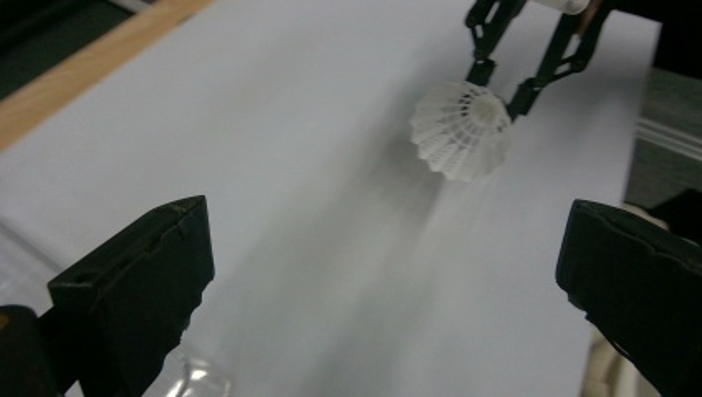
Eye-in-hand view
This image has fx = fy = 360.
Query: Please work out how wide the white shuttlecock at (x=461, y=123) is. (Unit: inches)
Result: 2.8 in
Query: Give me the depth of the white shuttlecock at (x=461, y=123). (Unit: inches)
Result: 10.1 in
